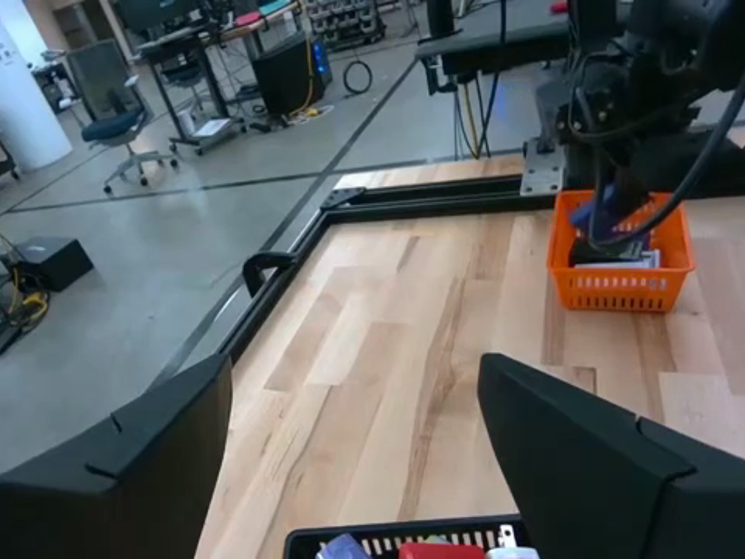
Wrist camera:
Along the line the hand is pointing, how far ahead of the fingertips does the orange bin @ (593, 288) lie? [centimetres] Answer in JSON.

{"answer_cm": 33.4}

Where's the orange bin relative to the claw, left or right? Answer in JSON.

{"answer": "right"}

